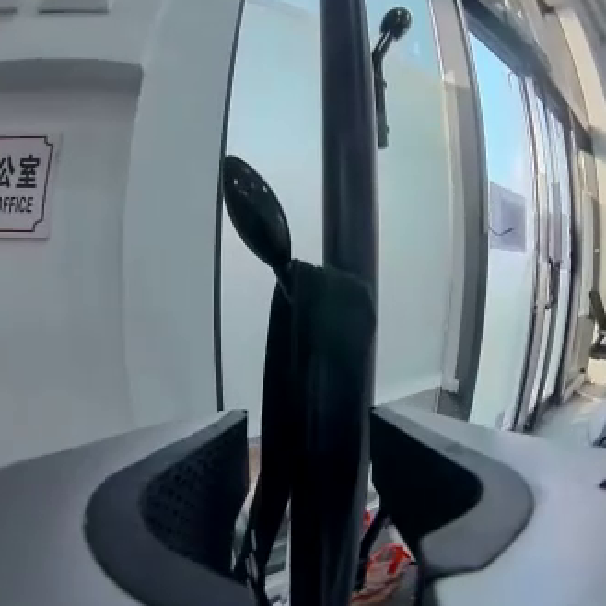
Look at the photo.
<question>Measure the width of the rounded hook at (255, 207) from the image.</question>
<answer>1.8 cm.</answer>
<question>length the rounded hook at (255, 207) please</question>
<answer>4.9 cm.</answer>
<question>Depth to the pole at (349, 85), please.</question>
<answer>10.6 cm.</answer>
